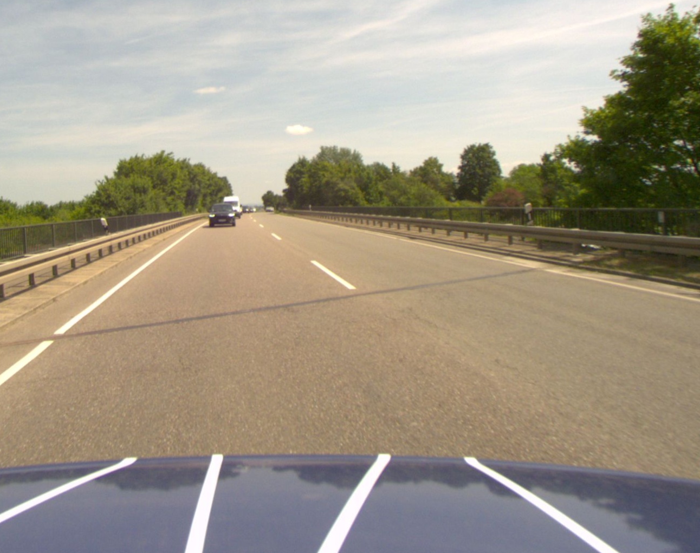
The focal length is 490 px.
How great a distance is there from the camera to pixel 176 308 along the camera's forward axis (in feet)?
25.3

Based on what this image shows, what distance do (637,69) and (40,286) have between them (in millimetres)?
15698

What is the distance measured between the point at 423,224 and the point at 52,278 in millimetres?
17644

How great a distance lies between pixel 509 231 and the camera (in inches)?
692

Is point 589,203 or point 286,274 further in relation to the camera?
point 589,203

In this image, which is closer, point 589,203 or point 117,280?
point 117,280

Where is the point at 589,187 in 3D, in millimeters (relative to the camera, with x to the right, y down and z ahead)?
(7251, -3006, 18233)

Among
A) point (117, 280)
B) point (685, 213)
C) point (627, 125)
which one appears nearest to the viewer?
point (117, 280)

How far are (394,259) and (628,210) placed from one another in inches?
253

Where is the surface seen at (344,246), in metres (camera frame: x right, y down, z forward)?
(-0.45, -1.26, 20.67)

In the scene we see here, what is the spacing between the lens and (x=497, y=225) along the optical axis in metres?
18.2

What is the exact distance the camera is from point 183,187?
59.3 meters

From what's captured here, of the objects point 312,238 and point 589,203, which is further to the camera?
point 312,238

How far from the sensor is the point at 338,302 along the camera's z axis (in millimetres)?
9141

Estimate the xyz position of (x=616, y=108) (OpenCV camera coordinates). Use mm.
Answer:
(6809, -4638, 15161)

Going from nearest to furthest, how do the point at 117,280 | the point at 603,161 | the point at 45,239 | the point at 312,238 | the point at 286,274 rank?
the point at 117,280
the point at 286,274
the point at 45,239
the point at 603,161
the point at 312,238

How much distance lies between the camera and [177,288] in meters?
9.46

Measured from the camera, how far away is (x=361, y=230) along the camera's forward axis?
100ft

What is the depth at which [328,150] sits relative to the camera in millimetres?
79589

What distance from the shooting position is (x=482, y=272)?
13562 mm

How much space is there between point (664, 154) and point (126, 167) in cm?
5190

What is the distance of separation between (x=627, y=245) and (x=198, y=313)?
10100 millimetres

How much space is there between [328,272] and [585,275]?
5.37 metres
